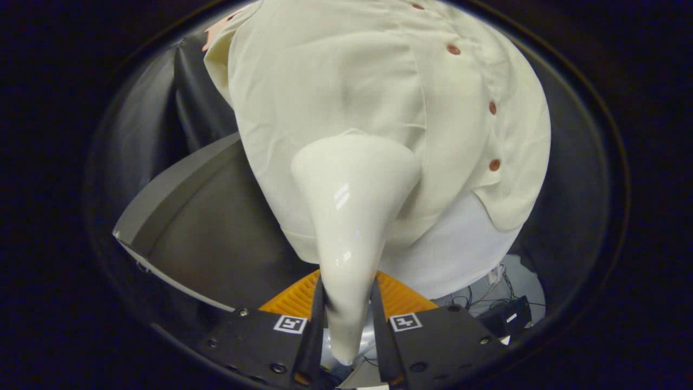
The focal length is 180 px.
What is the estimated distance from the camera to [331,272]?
11.4cm

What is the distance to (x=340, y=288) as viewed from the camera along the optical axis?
0.356ft

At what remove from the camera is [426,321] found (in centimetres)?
5.8

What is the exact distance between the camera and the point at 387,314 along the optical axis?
0.074 metres

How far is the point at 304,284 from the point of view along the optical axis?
11.4cm

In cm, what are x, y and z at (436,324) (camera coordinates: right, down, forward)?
(3.8, 6.3, 5.3)

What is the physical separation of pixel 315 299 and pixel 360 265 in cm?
4.1

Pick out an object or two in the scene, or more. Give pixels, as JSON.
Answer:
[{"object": "cream button-front shirt", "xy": [352, 81]}]

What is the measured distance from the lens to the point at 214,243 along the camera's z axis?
0.444 ft

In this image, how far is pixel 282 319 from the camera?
6.1 cm

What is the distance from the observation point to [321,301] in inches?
3.70

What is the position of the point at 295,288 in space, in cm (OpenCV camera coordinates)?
(-3.8, 6.8, 10.4)

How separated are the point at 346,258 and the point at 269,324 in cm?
7.1
